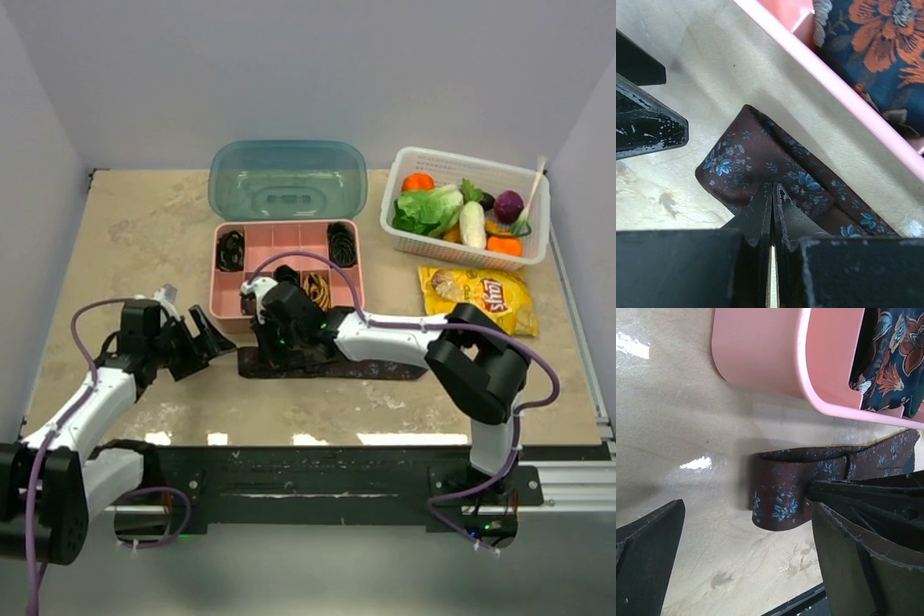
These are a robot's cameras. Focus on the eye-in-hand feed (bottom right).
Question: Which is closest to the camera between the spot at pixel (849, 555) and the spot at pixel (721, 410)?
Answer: spot at pixel (849, 555)

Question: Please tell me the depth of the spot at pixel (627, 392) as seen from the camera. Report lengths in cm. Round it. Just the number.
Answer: 13

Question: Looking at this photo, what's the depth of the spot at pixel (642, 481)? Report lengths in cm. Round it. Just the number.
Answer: 15

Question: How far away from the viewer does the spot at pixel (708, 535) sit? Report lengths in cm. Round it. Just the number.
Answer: 19

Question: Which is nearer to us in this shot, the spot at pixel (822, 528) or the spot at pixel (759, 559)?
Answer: spot at pixel (822, 528)

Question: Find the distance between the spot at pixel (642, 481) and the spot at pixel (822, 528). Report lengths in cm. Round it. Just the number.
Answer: 11

